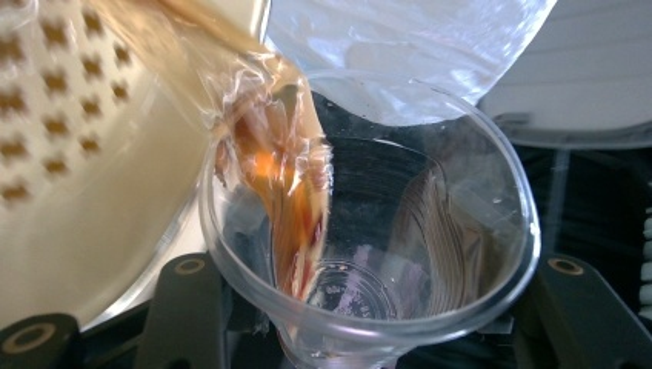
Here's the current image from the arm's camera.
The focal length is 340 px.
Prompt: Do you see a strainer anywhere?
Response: yes

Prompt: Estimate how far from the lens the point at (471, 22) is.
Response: 17.5 centimetres

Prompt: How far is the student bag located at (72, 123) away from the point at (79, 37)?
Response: student bag not found

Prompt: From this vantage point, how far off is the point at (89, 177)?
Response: 9.9 centimetres

